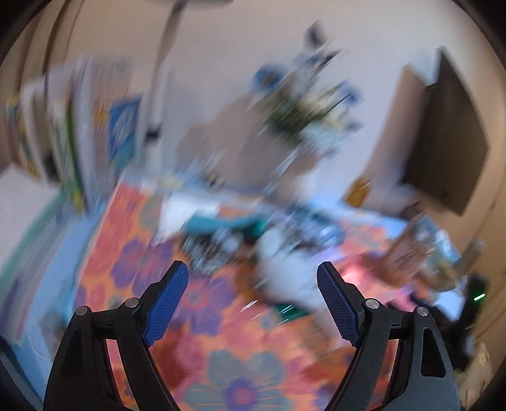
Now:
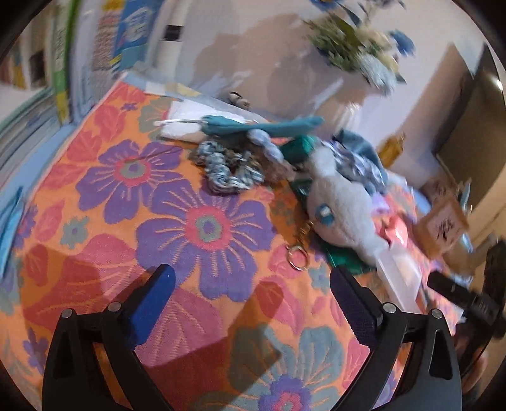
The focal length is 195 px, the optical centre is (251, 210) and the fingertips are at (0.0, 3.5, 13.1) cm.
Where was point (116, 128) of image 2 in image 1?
[126, 227]
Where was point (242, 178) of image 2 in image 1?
[214, 261]
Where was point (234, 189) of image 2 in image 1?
[209, 271]
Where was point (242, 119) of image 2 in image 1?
[213, 214]
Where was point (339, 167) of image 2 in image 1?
[289, 237]
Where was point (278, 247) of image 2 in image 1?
[238, 303]
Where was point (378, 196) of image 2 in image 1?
[333, 249]
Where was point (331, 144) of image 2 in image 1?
[286, 217]
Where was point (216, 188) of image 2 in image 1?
[198, 272]
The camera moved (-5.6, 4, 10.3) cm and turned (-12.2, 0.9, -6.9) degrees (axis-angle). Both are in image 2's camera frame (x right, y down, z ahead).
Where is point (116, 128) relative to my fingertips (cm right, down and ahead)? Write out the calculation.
Match in image 1: (126, 227)
Lens distortion: too large to triangulate
Depth by eye: about 17.4 cm
Right of the camera: about -15.9 cm
Down from the camera: about -9.7 cm
Offset = (right, down, depth) - fingertips = (-15.9, -9.7, 17.4) - (0.0, 3.5, 13.1) = (-15.9, -13.2, 4.3) cm
Between the fingers? no
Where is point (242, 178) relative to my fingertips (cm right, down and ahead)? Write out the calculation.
Match in image 1: (214, 261)
Lens distortion: too large to triangulate
Depth by eye: about 17.1 cm
Right of the camera = (x - centre x) * depth / focal length = (242 - 251) * 17.1 / 195 = -0.8 cm
Down from the camera = (y - centre y) * depth / focal length = (178 - 210) * 17.1 / 195 = -2.8 cm
Offset = (right, down, depth) - fingertips = (-0.8, -2.8, 17.1) - (0.0, 3.5, 13.1) = (-0.8, -6.3, 4.0) cm
Between the fingers? no
